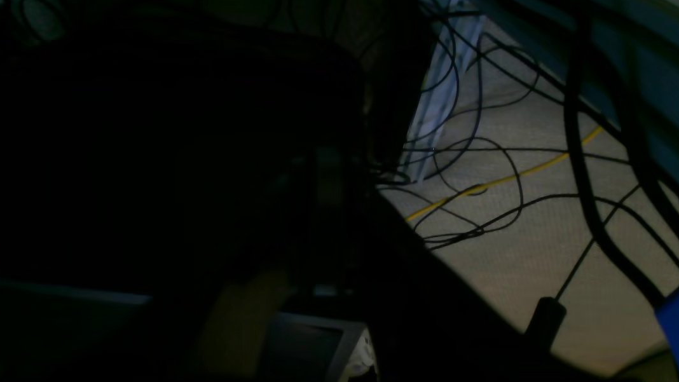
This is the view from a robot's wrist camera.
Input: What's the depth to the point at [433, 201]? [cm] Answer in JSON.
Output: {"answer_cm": 76.5}
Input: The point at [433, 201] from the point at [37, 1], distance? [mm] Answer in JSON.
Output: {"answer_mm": 837}
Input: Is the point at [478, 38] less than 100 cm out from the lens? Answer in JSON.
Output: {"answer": true}
